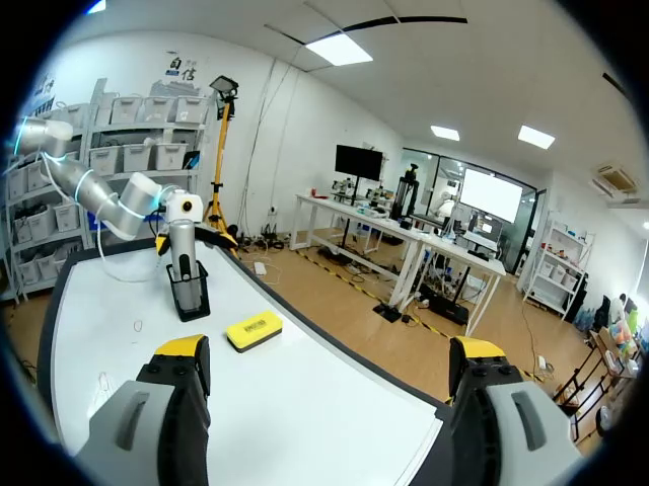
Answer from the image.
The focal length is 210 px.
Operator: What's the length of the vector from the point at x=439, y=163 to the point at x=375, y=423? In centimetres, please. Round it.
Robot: around 607 cm
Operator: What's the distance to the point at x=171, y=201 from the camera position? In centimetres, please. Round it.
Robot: around 36 cm
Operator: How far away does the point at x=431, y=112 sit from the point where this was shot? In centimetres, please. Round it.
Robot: around 306 cm
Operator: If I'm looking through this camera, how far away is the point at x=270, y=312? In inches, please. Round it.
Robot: around 16 in
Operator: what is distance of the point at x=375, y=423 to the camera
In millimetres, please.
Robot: around 234 mm
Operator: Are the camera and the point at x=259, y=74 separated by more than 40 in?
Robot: yes
